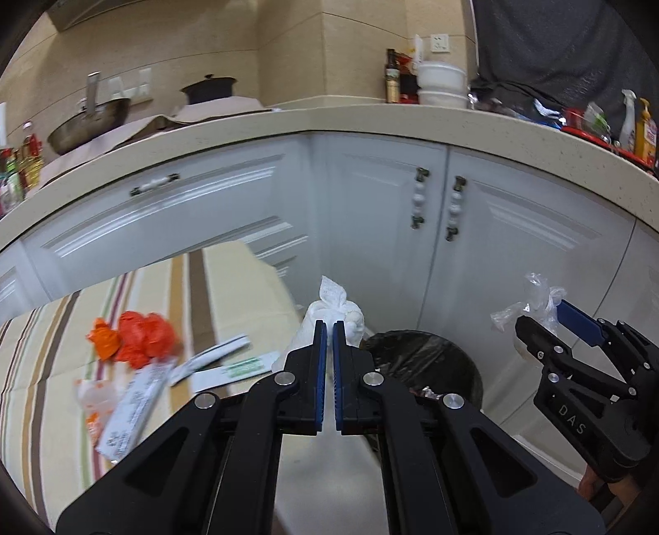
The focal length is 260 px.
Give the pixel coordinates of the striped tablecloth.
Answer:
(49,371)

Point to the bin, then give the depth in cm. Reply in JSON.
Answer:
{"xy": [425, 359], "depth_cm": 50.0}

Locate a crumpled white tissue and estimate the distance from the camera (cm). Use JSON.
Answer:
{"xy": [335, 307], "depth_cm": 14.4}

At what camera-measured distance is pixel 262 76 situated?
0.88 meters

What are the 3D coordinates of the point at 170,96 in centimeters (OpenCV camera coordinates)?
(-64.9, -69.7, 71.3)

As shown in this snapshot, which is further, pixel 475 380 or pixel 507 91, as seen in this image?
pixel 507 91

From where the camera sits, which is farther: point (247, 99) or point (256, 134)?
point (247, 99)

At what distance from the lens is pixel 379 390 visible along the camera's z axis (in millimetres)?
74

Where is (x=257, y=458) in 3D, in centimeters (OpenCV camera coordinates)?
(-1.7, 4.6, 4.7)

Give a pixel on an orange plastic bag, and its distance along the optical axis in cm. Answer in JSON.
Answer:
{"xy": [140, 336], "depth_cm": 19.2}

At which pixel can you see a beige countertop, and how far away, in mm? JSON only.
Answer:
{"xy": [289, 123], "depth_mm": 558}

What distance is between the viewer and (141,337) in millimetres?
192

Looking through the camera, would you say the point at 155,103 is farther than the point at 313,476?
Yes

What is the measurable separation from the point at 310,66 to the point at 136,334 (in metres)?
0.87

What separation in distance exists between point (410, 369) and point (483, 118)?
49.3cm

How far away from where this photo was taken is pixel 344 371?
89 millimetres

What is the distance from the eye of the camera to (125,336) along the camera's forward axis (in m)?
0.19

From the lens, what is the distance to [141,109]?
2.163 feet

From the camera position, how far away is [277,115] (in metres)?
0.53

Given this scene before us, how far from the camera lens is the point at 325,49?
576 mm

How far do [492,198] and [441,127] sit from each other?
0.14 m

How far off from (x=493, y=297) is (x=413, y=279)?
0.631 ft
